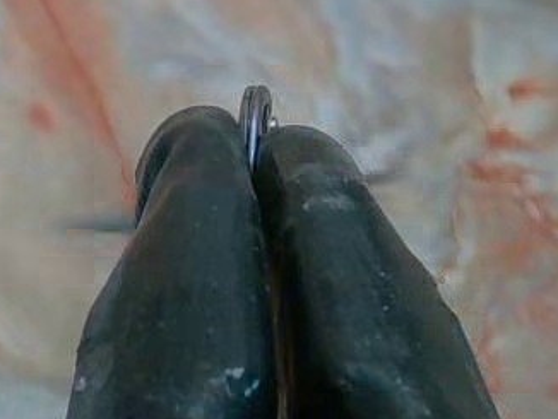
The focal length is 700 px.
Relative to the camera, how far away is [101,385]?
2.32 inches

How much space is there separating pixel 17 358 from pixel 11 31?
0.197 m

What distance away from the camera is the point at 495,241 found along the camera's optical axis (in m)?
0.319

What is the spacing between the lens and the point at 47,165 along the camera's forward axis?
280 mm

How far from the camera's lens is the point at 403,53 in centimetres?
25.4

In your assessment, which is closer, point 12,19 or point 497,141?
point 12,19

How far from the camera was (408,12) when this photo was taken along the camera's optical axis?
0.243m

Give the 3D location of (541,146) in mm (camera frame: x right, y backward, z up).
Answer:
(103, -286, 26)

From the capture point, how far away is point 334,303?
0.207 feet

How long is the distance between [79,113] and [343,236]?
0.218 metres

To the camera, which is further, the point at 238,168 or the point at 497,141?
the point at 497,141

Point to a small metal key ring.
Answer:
(257, 115)

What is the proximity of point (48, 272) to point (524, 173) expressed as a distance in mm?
216

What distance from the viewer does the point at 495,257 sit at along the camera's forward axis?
32.6 centimetres

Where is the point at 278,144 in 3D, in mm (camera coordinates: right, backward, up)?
(0, -88, 8)

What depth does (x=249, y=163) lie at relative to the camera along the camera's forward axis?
88 mm

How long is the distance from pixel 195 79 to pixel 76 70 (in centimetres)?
4.6

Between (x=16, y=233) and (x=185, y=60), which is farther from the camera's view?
(x=16, y=233)
